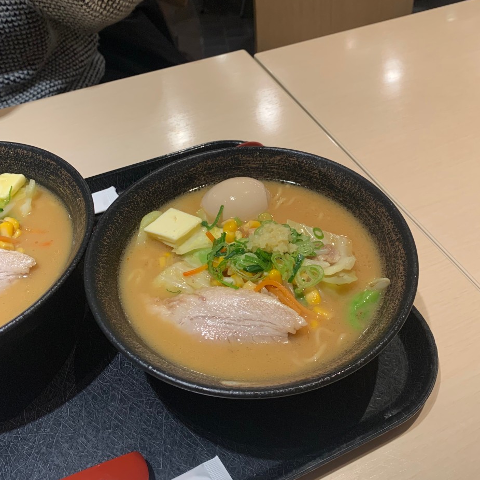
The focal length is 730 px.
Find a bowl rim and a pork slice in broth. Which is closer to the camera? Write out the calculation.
Bowl rim: at (274, 387), depth: about 40.0 cm
Pork slice in broth: at (231, 314), depth: about 46.3 cm
Compare the depths: 40.0 < 46.3
Closer: bowl rim
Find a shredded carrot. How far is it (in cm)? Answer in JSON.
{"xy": [284, 296], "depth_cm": 47.1}
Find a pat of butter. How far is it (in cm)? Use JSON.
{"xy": [173, 226], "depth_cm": 51.0}
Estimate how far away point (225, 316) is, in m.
0.46
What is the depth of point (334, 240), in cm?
50.8
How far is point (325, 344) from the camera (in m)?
0.45
